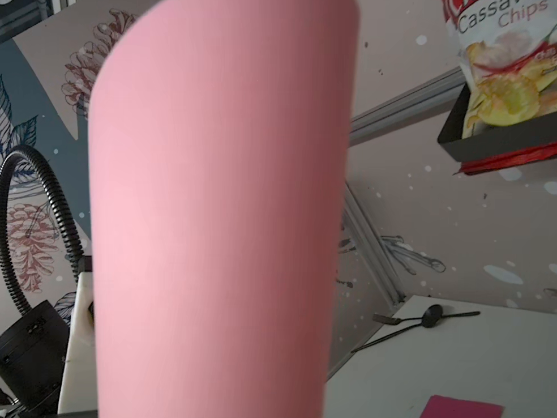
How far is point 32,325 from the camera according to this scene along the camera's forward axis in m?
0.232

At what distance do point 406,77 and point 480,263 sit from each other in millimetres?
374

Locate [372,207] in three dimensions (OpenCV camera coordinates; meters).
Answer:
(0.209, 0.000, 0.996)

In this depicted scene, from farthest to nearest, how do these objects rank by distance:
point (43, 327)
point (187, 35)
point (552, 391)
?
point (552, 391) → point (43, 327) → point (187, 35)

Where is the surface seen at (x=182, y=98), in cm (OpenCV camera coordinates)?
(-1.4, -1.5, 5.6)

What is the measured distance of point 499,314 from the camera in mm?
820

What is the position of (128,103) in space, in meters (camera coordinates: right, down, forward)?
(-0.024, -0.016, 0.058)

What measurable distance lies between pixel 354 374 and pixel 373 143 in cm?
46.1

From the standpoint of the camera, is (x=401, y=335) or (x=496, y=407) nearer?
(x=496, y=407)

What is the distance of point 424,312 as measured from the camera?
930mm

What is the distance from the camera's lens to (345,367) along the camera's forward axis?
34.85 inches

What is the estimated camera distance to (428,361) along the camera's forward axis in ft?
2.608

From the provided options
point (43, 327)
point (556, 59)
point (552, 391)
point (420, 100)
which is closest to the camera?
point (43, 327)

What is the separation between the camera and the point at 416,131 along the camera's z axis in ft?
2.653

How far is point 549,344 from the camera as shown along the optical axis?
0.709m

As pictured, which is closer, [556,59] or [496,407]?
[556,59]

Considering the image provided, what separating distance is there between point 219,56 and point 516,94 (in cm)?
52.2

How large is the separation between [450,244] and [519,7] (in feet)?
1.629

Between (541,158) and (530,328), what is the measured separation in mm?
371

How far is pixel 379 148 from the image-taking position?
0.889 metres

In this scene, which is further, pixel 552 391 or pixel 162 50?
pixel 552 391

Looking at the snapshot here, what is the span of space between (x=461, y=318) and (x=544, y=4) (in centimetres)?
56.2

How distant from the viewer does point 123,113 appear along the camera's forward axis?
0.059 meters
